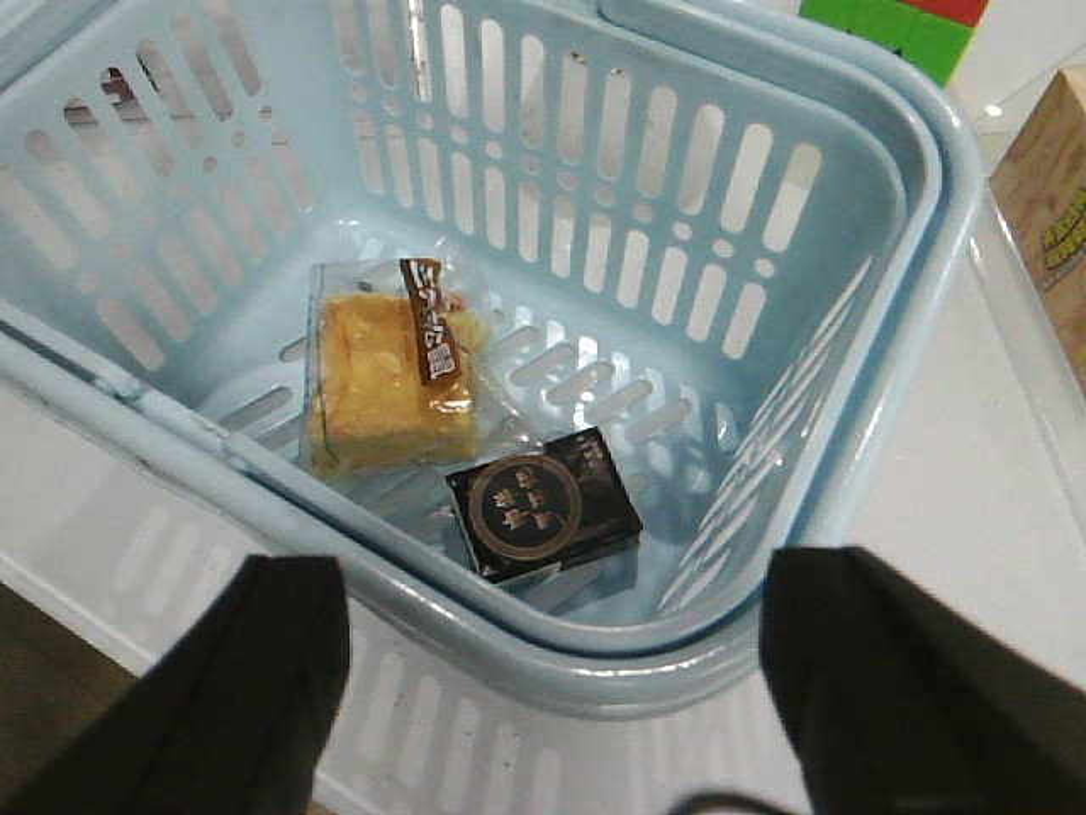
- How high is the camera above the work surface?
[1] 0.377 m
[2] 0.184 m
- 1
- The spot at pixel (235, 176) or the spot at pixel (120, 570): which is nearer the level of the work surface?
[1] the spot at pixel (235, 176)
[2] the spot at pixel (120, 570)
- 2
